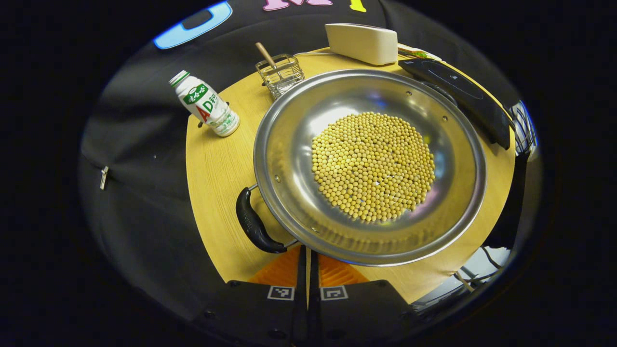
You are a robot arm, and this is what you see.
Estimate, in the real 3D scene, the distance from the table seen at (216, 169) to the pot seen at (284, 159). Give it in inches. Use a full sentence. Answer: Measured point to point, the table seen at (216, 169) and the pot seen at (284, 159) are 6.6 in apart.
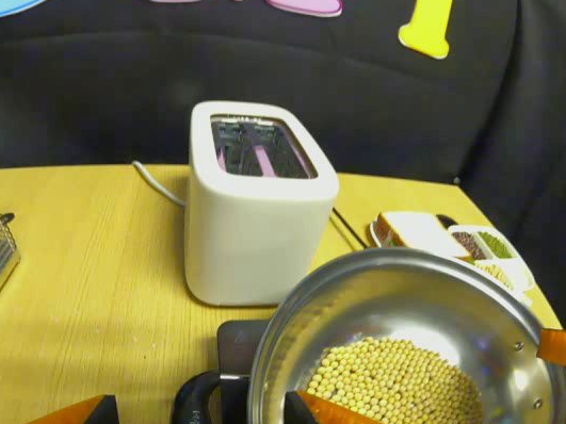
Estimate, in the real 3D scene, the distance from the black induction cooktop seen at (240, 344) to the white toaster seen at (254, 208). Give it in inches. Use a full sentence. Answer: Measured point to point, the black induction cooktop seen at (240, 344) and the white toaster seen at (254, 208) are 4.9 in apart.
